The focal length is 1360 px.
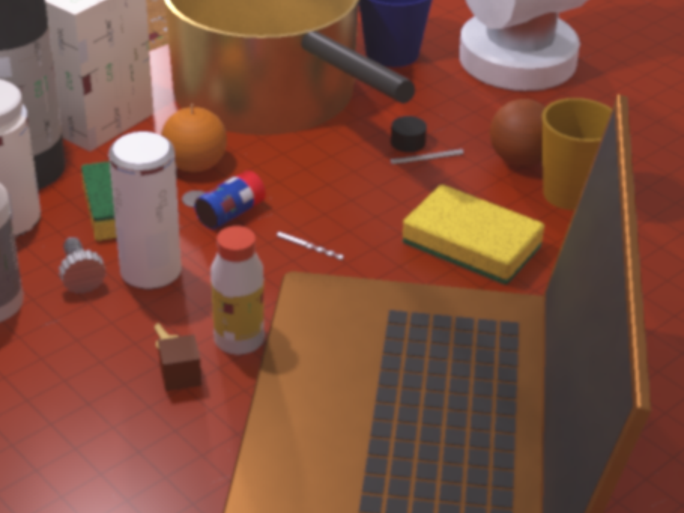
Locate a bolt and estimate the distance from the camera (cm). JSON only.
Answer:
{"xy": [80, 268], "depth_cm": 117.4}

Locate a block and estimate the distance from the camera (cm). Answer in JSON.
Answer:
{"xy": [179, 363], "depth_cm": 108.5}

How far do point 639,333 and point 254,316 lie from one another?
1.247 ft

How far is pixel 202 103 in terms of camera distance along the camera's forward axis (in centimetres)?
139.1

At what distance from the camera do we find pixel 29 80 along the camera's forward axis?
4.060 feet

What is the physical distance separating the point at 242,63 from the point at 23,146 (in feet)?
0.807

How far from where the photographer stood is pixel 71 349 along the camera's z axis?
1.136m

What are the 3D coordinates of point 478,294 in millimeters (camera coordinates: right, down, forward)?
(119, 33, 1185)

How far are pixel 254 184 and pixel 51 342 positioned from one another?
250 mm

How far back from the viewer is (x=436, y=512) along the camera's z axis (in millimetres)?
991

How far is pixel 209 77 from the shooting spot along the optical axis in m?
1.364

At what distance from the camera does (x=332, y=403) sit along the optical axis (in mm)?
1076

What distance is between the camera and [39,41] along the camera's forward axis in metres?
1.228

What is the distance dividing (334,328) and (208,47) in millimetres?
353

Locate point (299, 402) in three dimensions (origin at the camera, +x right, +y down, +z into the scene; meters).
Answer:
(-0.033, 0.115, 1.076)

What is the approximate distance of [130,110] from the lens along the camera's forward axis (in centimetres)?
138.5

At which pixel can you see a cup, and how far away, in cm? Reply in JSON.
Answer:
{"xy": [391, 23], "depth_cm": 146.1}
